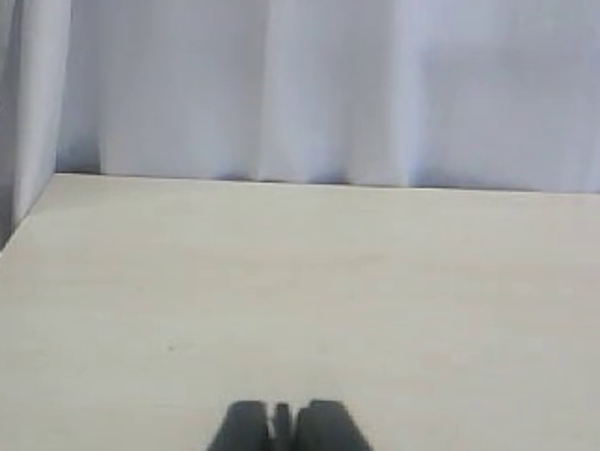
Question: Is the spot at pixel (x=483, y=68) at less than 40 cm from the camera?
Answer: No.

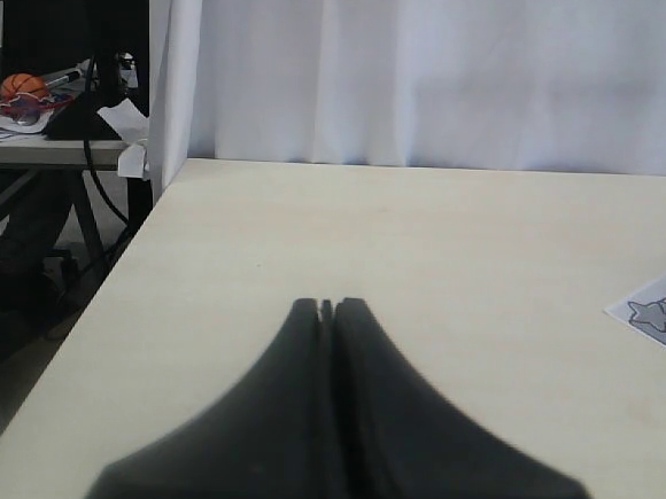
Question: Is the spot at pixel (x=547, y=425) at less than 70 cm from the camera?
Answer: Yes.

